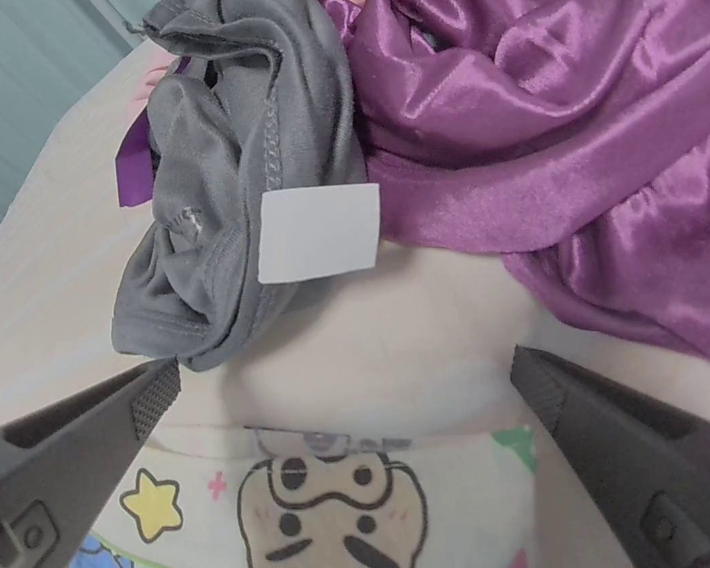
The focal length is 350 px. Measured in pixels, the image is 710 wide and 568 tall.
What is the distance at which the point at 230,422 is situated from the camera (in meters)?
0.108

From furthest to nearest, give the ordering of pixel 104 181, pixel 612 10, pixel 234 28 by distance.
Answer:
1. pixel 104 181
2. pixel 234 28
3. pixel 612 10

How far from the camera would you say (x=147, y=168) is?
0.147 meters

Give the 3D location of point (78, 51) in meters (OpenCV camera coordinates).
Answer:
(-1.023, -0.780, 0.852)

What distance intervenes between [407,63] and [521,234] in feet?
0.160

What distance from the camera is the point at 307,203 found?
71mm

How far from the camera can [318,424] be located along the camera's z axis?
0.097 m

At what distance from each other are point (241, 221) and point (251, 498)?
0.252 feet

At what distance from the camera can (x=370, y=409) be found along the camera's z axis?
0.304ft

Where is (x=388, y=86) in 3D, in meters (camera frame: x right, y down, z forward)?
(0.008, -0.046, 0.074)

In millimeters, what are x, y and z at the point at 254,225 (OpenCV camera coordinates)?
(-23, -13, 79)

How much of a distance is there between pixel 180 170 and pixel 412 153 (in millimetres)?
83

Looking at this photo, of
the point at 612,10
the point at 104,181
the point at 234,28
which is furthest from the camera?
the point at 104,181

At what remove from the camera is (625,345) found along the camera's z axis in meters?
0.073

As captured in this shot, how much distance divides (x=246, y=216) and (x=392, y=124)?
0.042 m

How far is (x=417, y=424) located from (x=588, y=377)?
1.60 inches

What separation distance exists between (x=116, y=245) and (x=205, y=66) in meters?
0.146

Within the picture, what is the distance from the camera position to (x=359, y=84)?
0.263 ft

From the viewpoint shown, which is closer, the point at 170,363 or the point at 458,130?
the point at 458,130

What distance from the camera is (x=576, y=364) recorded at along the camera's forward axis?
0.245ft

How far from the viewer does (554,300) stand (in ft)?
0.273

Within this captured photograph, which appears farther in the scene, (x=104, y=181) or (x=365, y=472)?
(x=104, y=181)
